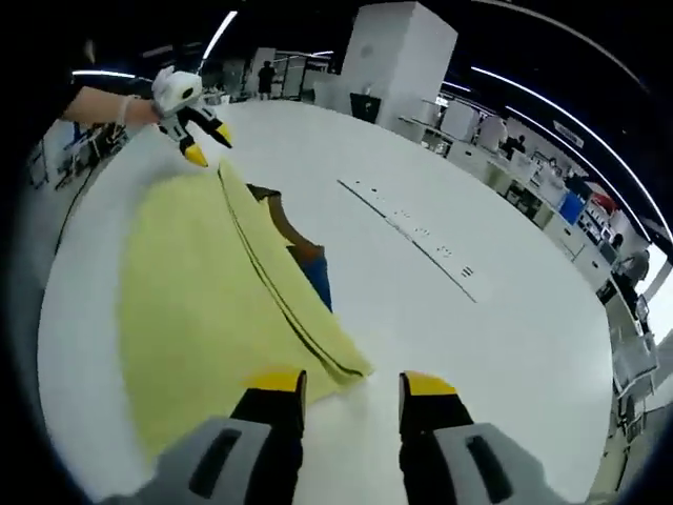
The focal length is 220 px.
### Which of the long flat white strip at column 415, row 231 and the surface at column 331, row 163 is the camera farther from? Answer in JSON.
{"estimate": "surface at column 331, row 163"}

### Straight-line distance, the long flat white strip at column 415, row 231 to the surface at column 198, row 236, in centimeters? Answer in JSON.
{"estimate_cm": 27.9}

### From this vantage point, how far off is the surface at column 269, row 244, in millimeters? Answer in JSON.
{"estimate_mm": 212}

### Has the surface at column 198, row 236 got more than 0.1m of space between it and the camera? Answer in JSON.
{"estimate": true}

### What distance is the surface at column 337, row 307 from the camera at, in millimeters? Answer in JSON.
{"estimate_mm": 188}

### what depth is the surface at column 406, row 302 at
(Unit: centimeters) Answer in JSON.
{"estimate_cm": 21.0}

